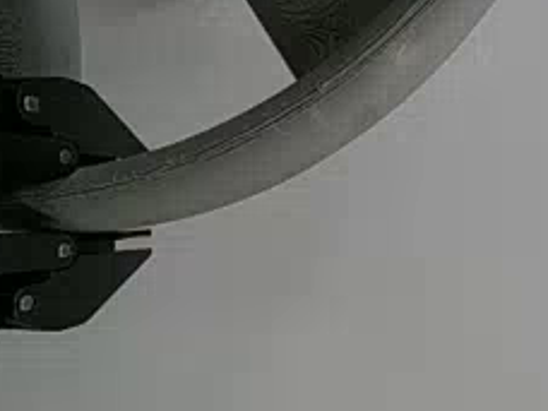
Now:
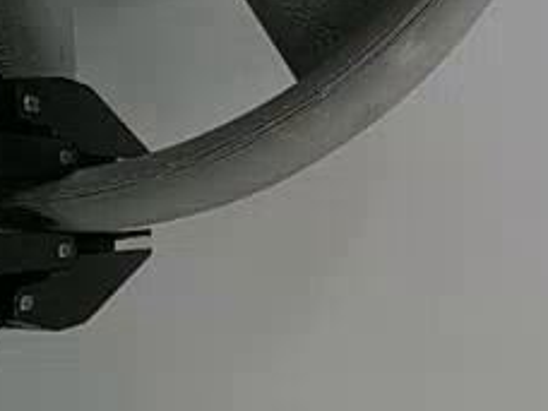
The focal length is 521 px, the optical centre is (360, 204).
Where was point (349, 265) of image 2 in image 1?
[339, 230]
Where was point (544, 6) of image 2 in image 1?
[502, 14]
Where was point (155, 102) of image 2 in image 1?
[178, 95]
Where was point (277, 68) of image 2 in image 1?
[279, 70]
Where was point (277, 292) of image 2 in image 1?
[281, 251]
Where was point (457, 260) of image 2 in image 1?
[427, 226]
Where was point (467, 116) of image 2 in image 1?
[436, 108]
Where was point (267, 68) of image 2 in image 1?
[271, 67]
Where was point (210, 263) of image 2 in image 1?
[226, 228]
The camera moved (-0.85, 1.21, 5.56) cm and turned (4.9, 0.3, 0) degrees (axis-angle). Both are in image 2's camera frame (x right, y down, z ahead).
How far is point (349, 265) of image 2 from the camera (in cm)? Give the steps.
In image 1: (339, 230)
Lens distortion: small
With the camera's turn undone = (339, 230) rotated by (-4.9, -0.3, 0) degrees = (336, 275)
Parallax in x = 336 - 349 = -13 px
Pixels from centre = 336 - 360 = -24 px
Depth = (focal length * move right - pixels from centre * move ahead) / parallax = (521 * (-0.85) - (-24) * 5.56) / (-13) = (-442.85 - (-133.44)) / (-13) = -309.41 / (-13) = 23.8 cm
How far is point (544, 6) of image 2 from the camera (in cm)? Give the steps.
In image 1: (502, 14)
Lens distortion: small
With the camera's turn undone = (502, 14) rotated by (-4.9, -0.3, 0) degrees = (495, 63)
Parallax in y = 63 - 6 = 57 px
Pixels from centre = 63 - 204 = -141 px
Depth = (focal length * move down - pixels from centre * move ahead) / parallax = (521 * 1.21 - (-141) * 5.56) / 57 = (630.41 - (-783.96)) / 57 = 1414.37 / 57 = 24.8 cm
